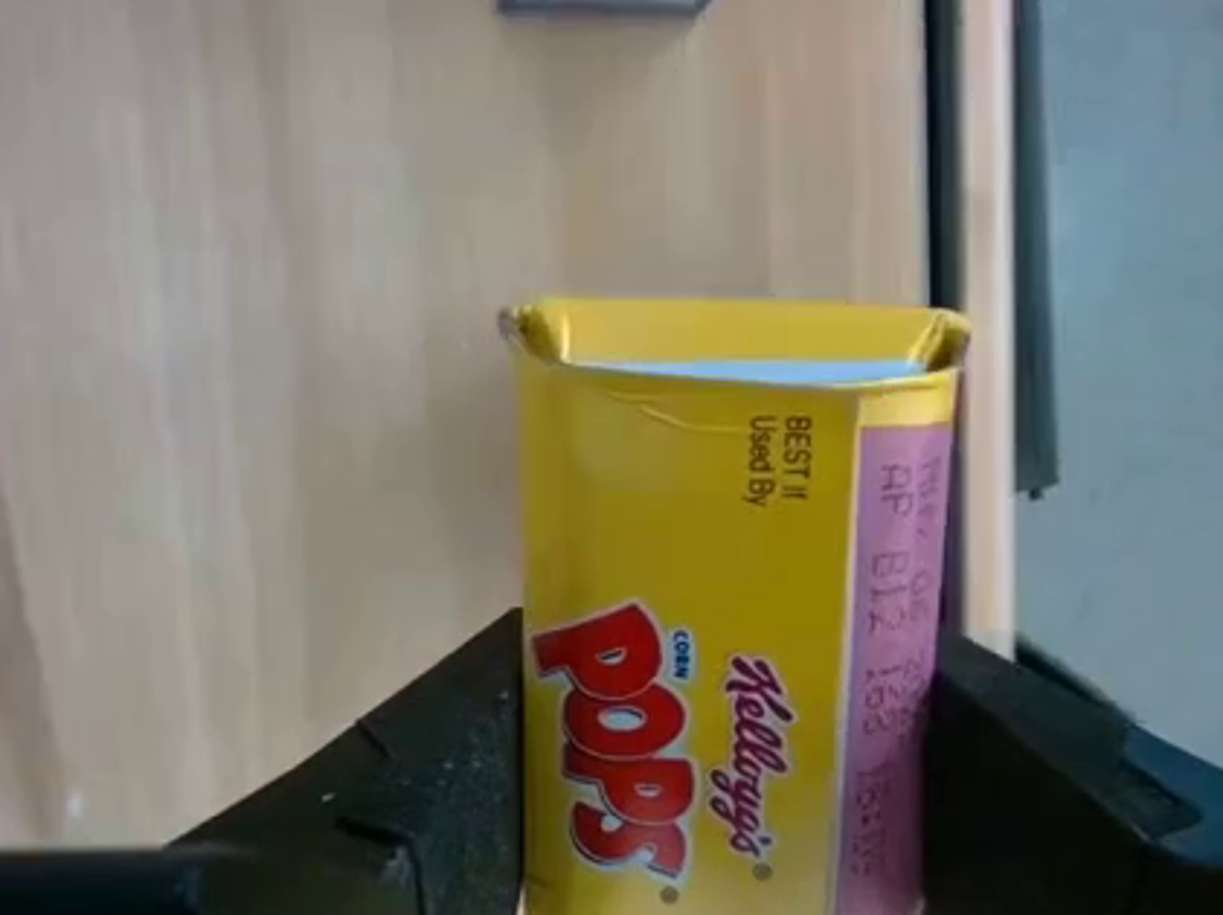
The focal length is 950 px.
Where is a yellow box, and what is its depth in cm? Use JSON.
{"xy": [736, 425], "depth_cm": 7.6}
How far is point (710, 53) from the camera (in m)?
0.193
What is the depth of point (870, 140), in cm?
20.1
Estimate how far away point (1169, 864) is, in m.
0.057
